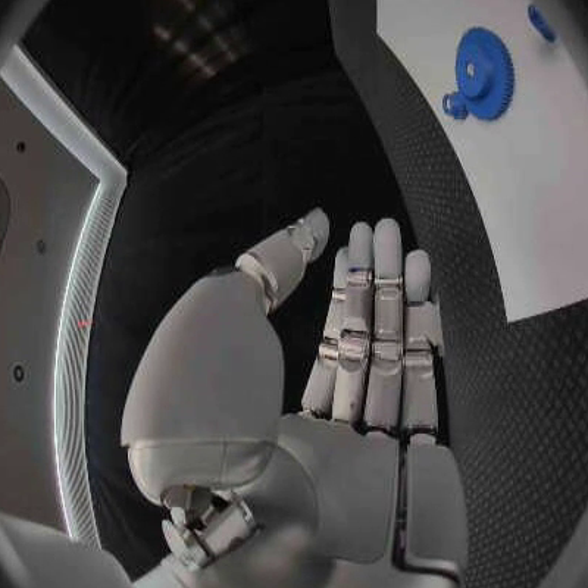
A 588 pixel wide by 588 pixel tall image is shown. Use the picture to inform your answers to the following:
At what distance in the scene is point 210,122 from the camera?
3.638ft

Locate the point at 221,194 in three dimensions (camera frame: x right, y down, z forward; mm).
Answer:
(-365, -402, 935)

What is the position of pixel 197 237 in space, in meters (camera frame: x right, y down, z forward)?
(-0.476, -0.227, 0.920)

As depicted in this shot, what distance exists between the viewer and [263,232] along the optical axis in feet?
2.68

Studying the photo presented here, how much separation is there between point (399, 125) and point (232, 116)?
3.843 ft

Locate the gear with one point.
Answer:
(484, 77)

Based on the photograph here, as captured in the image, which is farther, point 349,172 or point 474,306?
point 349,172

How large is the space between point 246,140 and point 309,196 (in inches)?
20.02

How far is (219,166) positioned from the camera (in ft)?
3.23

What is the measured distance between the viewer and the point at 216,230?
2.931 ft

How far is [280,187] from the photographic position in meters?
0.84

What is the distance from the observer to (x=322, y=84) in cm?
92.4

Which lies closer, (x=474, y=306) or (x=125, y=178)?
(x=474, y=306)

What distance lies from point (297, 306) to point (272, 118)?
2.827ft

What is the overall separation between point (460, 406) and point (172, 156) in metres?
1.72

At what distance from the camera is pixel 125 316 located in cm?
98.9

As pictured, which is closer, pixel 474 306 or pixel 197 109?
pixel 474 306

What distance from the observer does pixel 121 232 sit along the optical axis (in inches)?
47.02
